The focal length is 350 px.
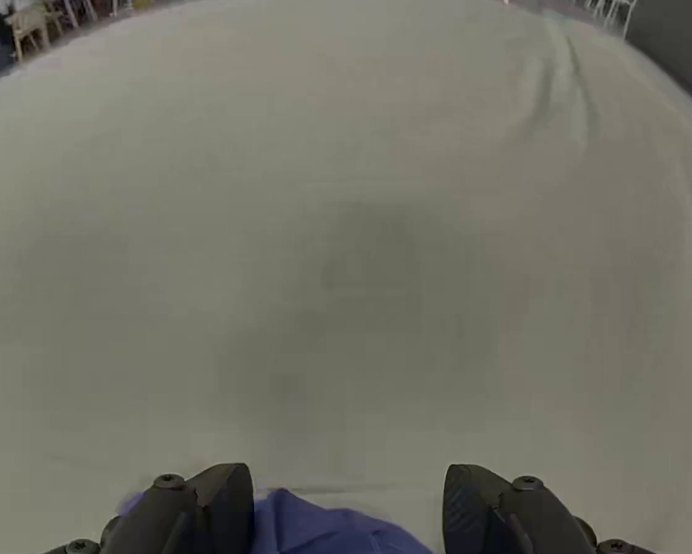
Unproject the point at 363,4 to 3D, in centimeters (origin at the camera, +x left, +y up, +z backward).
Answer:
(-2.6, 41.3, -43.2)

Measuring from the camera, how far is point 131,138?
29.1cm

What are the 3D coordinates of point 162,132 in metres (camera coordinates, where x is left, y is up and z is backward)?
(0.173, 0.142, -0.292)

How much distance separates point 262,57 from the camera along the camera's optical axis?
345 millimetres

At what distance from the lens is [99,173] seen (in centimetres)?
27.6

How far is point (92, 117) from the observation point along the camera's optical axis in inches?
12.39

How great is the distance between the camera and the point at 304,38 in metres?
0.36

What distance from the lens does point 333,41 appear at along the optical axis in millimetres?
358

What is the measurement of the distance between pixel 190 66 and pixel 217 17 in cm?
19.3

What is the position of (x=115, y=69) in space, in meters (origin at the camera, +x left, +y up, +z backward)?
(0.321, 0.302, -0.375)

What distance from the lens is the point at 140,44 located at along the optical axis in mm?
419

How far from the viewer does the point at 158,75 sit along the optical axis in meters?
0.34

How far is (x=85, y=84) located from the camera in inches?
14.41
